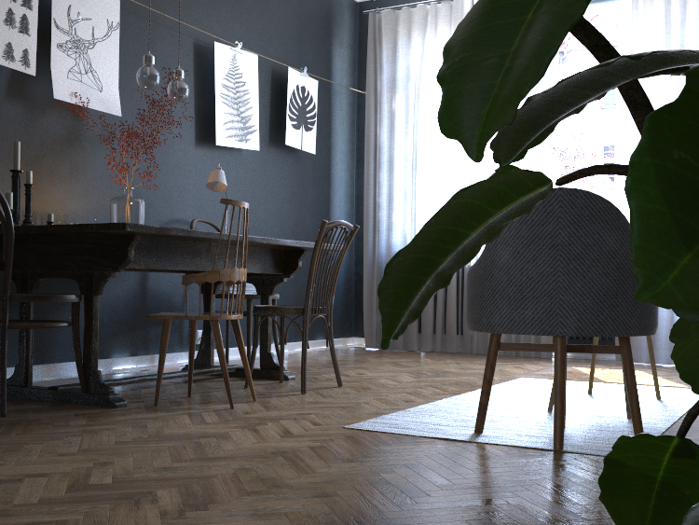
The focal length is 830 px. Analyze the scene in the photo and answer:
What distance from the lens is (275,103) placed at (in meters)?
6.09

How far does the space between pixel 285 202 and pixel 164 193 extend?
1.29m

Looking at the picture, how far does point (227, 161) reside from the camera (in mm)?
5608

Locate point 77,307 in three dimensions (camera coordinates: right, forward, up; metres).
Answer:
(-1.11, 3.41, -0.18)

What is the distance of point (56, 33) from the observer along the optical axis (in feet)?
14.0

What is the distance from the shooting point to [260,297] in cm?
449

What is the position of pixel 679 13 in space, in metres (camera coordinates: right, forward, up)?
(2.27, 5.64, 1.71)

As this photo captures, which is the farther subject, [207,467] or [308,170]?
[308,170]

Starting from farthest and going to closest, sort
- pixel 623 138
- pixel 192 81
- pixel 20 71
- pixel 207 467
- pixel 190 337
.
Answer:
pixel 623 138
pixel 192 81
pixel 20 71
pixel 190 337
pixel 207 467

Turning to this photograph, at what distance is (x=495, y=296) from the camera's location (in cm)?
266

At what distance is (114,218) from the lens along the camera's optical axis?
14.5ft

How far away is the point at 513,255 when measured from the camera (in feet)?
8.52

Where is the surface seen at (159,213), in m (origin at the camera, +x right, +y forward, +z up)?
(-1.14, 5.04, 0.30)

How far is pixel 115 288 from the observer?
473 cm

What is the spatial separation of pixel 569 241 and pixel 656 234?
229cm

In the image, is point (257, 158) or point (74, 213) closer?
point (74, 213)

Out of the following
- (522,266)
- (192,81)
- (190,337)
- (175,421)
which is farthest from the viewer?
(192,81)

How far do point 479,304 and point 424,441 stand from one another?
485 mm

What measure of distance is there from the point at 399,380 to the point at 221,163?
6.71 ft

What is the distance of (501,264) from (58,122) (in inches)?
109

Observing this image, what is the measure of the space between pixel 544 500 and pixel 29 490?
1225 mm

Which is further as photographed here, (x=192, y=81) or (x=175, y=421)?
(x=192, y=81)

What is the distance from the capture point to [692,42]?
5.60m
